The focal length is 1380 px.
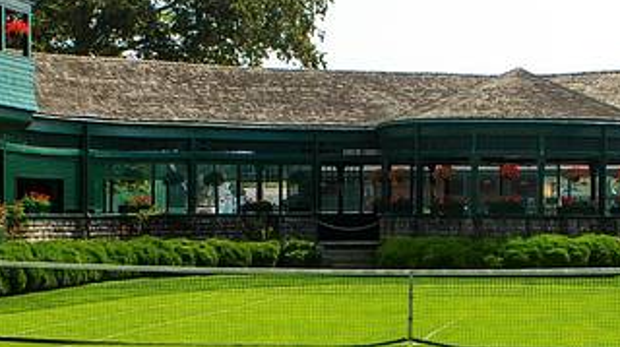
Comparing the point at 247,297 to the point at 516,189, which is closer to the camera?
the point at 247,297

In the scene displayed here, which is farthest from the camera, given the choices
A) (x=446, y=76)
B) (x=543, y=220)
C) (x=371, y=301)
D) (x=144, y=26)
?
(x=144, y=26)

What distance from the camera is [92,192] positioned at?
4088 cm

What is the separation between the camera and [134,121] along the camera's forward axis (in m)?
41.3

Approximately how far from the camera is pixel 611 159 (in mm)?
42602

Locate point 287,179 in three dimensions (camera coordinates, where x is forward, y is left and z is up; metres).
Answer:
(44.74, 0.72, -0.19)

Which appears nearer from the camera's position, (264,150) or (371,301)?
(371,301)

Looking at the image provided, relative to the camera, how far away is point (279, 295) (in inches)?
1235

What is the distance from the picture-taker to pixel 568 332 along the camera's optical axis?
22224 mm

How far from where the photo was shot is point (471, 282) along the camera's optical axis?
118 ft

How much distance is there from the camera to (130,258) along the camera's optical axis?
3513 centimetres

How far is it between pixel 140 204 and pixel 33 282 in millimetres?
9618

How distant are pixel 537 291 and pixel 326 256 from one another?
35.9 feet

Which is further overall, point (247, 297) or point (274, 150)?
point (274, 150)

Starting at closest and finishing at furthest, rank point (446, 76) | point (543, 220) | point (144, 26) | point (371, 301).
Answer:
point (371, 301) < point (543, 220) < point (446, 76) < point (144, 26)

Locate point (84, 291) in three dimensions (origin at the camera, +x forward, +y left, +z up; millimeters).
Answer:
(32338, 5239, -2748)

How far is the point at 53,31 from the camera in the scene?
6103 centimetres

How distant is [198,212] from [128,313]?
54.1 ft

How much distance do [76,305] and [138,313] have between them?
2373 mm

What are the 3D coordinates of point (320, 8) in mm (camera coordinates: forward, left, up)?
(66812, -520, 7933)

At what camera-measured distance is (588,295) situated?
101ft

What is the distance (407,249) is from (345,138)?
7458 mm

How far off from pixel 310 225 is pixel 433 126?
518 centimetres
